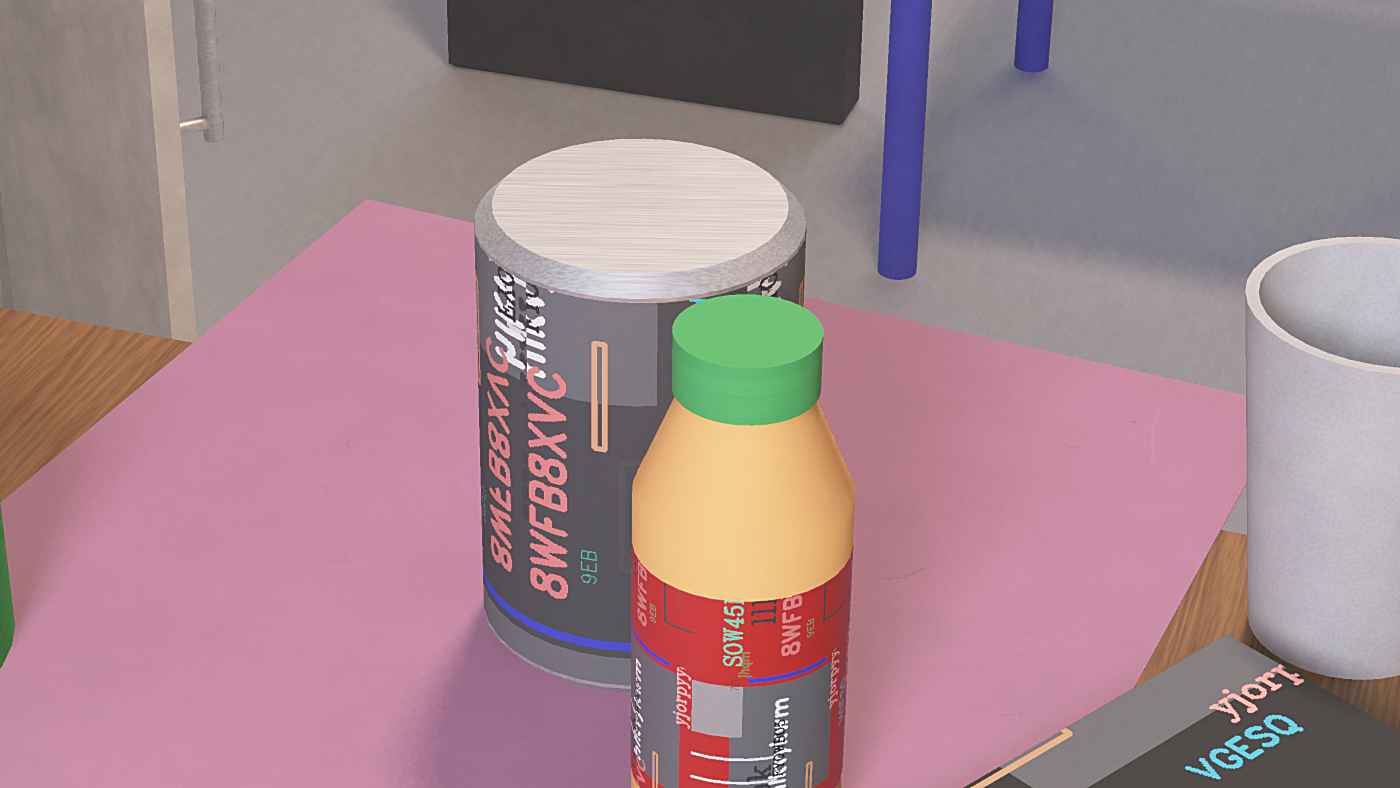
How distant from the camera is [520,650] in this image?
709mm

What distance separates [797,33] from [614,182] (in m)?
1.680

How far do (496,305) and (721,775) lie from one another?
0.380 ft

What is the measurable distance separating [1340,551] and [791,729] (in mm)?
146

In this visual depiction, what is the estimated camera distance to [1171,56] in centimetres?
250.2

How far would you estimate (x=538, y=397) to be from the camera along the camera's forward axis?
2.194 feet

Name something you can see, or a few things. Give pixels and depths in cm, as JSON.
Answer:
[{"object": "bottle", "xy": [741, 560], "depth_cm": 60.5}]

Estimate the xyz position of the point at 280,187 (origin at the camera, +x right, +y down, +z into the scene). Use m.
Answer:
(-0.312, -0.154, 2.272)

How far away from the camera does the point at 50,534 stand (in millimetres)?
759

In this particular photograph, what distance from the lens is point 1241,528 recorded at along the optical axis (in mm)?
1889

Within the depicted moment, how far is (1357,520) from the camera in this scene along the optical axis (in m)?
0.687

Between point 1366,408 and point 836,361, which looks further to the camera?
point 836,361

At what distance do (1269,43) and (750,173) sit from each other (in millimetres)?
1908

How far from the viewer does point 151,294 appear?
1.634 metres

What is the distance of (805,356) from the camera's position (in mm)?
596

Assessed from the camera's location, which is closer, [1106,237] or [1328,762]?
[1328,762]

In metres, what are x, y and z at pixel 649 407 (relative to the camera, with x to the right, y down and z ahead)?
(-0.011, 0.003, 0.662)

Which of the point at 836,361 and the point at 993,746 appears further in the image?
the point at 836,361
